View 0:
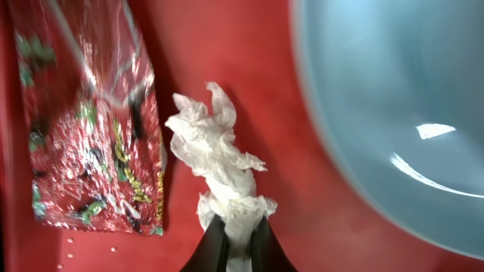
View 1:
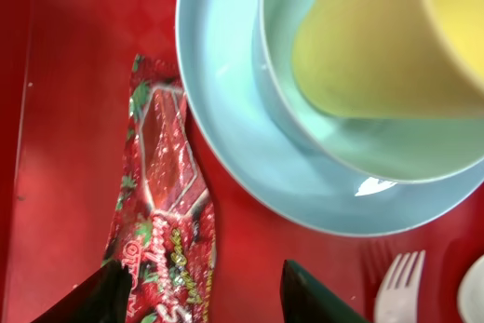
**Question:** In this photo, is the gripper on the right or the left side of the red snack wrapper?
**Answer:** right

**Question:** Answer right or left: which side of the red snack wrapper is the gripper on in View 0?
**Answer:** right

